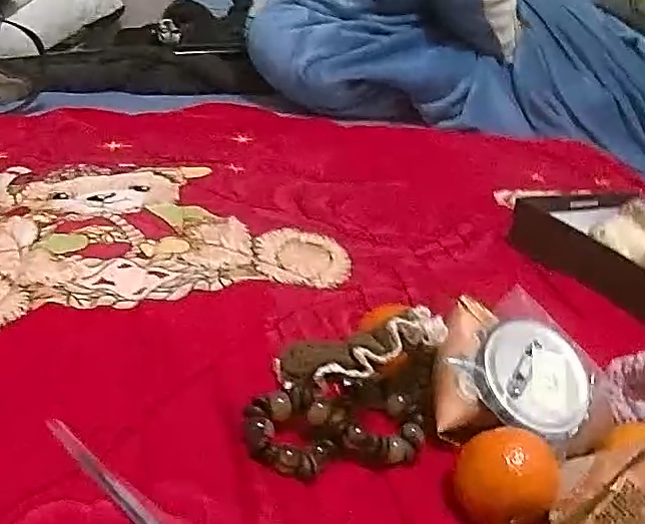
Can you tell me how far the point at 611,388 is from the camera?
256 millimetres

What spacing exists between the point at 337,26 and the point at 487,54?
251 millimetres

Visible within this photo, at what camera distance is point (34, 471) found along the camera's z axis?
0.608 feet

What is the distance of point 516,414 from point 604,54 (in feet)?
3.056

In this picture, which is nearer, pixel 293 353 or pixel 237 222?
pixel 293 353

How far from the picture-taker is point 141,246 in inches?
14.66

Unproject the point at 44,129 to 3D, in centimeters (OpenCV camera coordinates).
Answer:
(-28.8, -15.4, 59.8)

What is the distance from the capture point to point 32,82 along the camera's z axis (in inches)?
33.94

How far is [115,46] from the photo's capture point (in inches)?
40.22

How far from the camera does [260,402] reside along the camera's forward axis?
21.2cm

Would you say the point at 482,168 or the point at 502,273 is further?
the point at 482,168

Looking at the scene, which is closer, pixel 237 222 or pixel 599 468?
pixel 599 468

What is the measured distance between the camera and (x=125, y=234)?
38.4 cm

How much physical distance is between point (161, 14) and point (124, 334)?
114.1 cm

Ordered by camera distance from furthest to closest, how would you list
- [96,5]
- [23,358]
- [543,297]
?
[96,5] > [543,297] > [23,358]

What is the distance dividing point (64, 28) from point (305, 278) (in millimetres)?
959

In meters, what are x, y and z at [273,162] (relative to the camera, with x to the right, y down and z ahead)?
(-0.046, -0.097, 0.590)

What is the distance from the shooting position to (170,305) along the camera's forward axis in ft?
0.990

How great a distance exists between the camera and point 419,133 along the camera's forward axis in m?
0.754

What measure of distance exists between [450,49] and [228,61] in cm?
35.4

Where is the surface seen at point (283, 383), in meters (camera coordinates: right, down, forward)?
(-0.015, 0.046, 0.231)

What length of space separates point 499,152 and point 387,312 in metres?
0.524

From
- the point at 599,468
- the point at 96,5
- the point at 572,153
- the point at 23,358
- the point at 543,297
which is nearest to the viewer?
the point at 599,468
